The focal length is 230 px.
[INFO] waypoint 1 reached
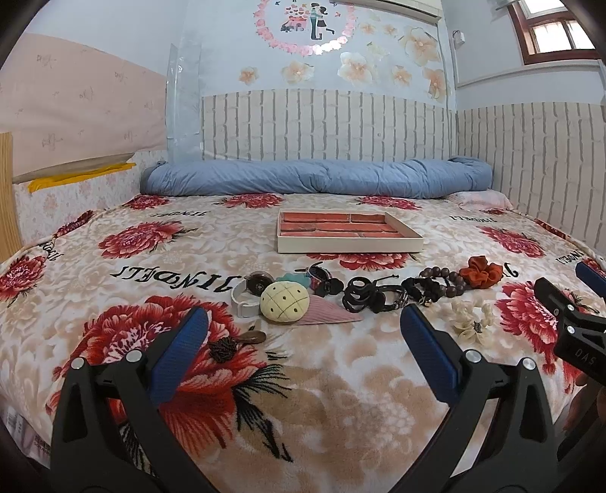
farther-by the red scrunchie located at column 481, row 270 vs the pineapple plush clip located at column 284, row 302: 0.078m.
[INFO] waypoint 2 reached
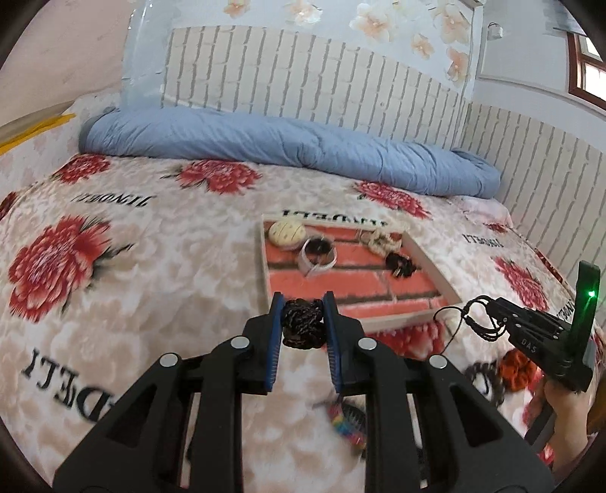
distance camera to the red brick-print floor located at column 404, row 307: 0.342m.
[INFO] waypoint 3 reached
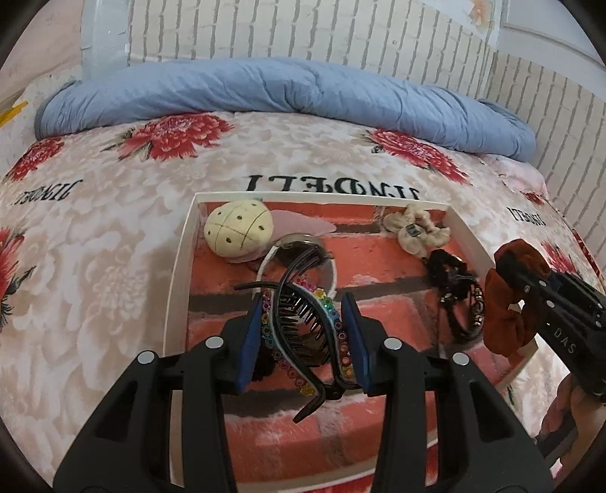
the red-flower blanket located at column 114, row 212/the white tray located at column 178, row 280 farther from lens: The red-flower blanket.
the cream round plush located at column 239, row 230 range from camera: 0.176m.
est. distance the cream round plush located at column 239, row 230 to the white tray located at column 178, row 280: 0.061m.
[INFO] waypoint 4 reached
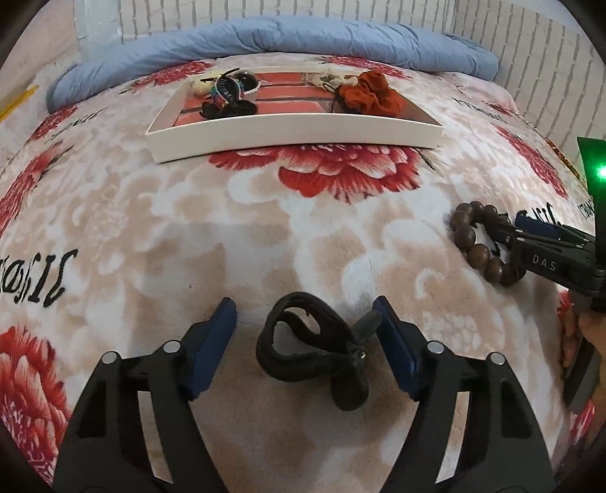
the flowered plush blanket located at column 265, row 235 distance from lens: 0.150m.
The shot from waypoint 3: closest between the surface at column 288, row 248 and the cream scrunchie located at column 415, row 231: The surface at column 288, row 248.
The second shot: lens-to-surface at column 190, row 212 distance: 0.439m.
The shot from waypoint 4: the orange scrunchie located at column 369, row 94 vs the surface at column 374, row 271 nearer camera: The surface at column 374, row 271.
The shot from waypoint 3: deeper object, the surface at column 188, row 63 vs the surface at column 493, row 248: The surface at column 188, row 63.
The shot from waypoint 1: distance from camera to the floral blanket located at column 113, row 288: 0.306m.
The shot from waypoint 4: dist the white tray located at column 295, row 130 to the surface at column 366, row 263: 0.138m.
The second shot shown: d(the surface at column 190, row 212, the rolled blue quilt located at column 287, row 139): 0.470m.
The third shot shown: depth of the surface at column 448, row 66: 0.758m.
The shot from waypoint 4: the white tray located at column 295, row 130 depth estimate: 0.201m.
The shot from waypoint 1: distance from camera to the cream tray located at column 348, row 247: 0.480m.
